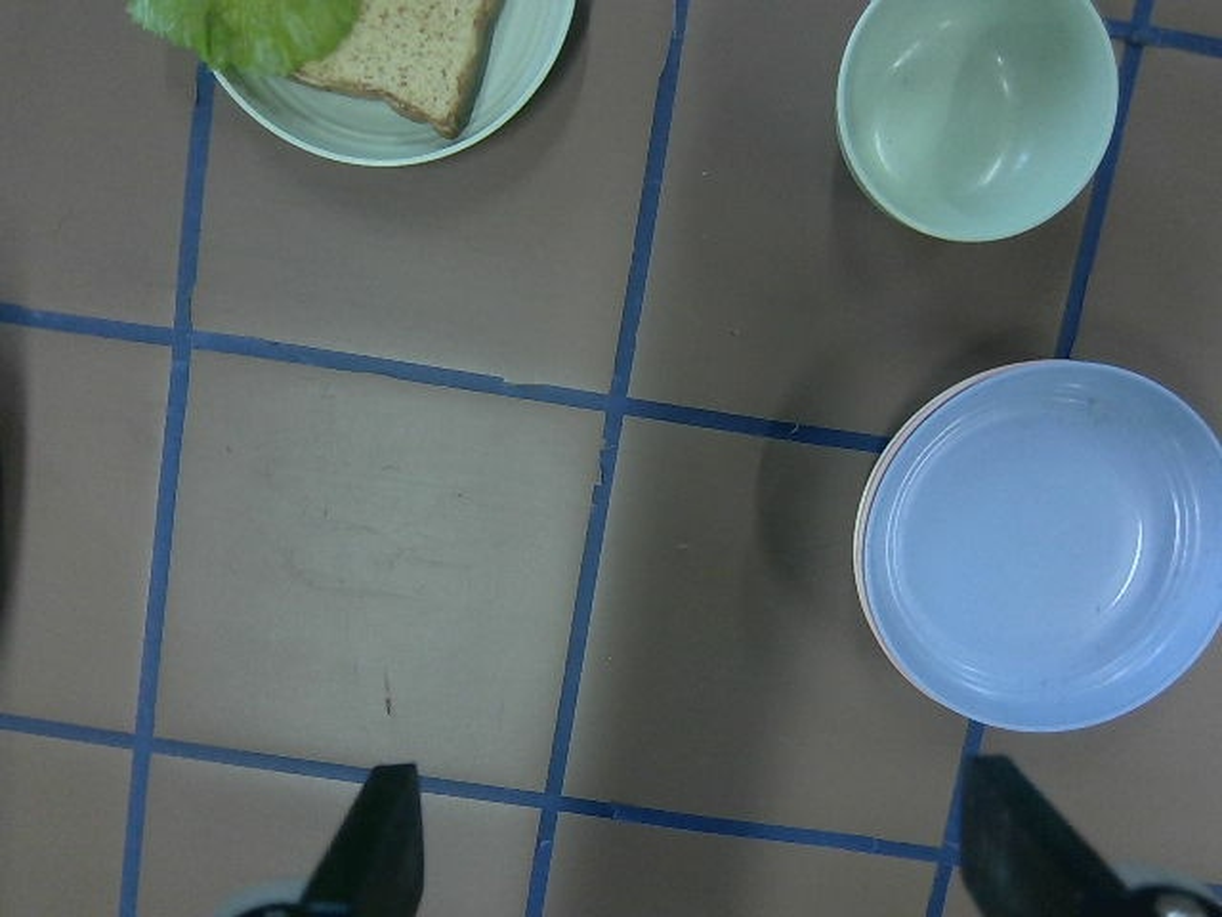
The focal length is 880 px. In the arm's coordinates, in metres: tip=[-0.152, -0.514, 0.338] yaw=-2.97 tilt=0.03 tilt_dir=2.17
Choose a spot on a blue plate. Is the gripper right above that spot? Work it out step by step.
Blue plate: at (1037, 558)
Spot straight below the gripper: (631, 484)
Offset right in the picture ≈ 0.232 m
Offset up in the picture ≈ -0.043 m
Picture right, in the arm's axes = (cos(yaw), sin(yaw)) = (cos(-2.97), sin(-2.97)) = (-0.985, -0.171)
Picture up, in the arm's axes = (-sin(yaw), cos(yaw)) = (0.171, -0.985)
Move = offset right * picture right + offset up * picture up = 0.232 * (-0.985, -0.171) + (-0.043) * (0.171, -0.985) = (-0.236, 0.003) m
Target = tip + move = (-0.152, -0.514) + (-0.236, 0.003) = (-0.388, -0.511) m
Distance to move = sqrt((-0.236)^2 + 0.003^2) = 0.236 m
Lined up (within 0.02 m)? 0.236 >= 0.02, so no
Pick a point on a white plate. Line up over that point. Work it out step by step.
White plate: at (358, 132)
Spot straight below the gripper: (631, 484)
Offset right in the picture ≈ -0.143 m
Offset up in the picture ≈ 0.191 m
Picture right, in the arm's axes = (cos(yaw), sin(yaw)) = (cos(-2.97), sin(-2.97)) = (-0.985, -0.171)
Picture up, in the arm's axes = (-sin(yaw), cos(yaw)) = (0.171, -0.985)
Move = offset right * picture right + offset up * picture up = -0.143 * (-0.985, -0.171) + 0.191 * (0.171, -0.985) = (0.174, -0.164) m
Target = tip + move = (-0.152, -0.514) + (0.174, -0.164) = (0.022, -0.678) m
Distance to move = sqrt(0.174^2 + (-0.164)^2) = 0.239 m
Already lined up (within 0.02 m)? 0.239 >= 0.02, so no
